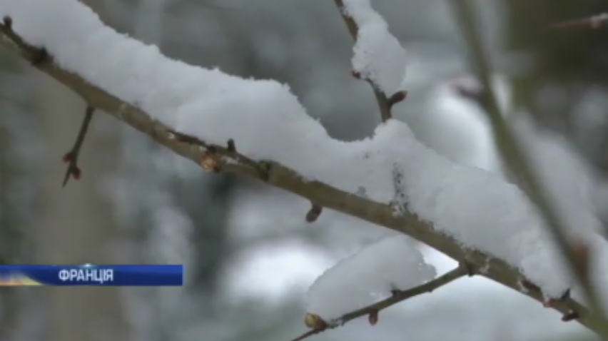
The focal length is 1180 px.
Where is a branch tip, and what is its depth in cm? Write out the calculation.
Location: (77, 148)
Edges: (65, 186), (90, 105)
Size in the image = √((90 − 65)² + (186 − 105)²) = 85 px
Physical size ≈ 3.5 cm
Depth = focal length × physical size ÷ size in the image = 1180 × 3.5 ÷ 85 = 48.6 cm
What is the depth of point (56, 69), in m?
0.450
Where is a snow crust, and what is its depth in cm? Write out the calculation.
Location: (369, 278)
Edges: (307, 304), (422, 254)
Size in the image = √((422 − 307)² + (304 − 254)²) = 125 px
Physical size ≈ 4.8 cm
Depth = focal length × physical size ÷ size in the image = 1180 × 4.8 ÷ 125 = 45.3 cm
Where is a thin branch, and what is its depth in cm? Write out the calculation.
Location: (408, 293)
Edges: (340, 320), (468, 269)
Size in the image = √((468 − 340)² + (320 − 269)²) = 138 px
Physical size ≈ 5.0 cm
Depth = focal length × physical size ÷ size in the image = 1180 × 5.0 ÷ 138 = 42.8 cm
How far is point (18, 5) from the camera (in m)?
0.480
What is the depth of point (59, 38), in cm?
46.4
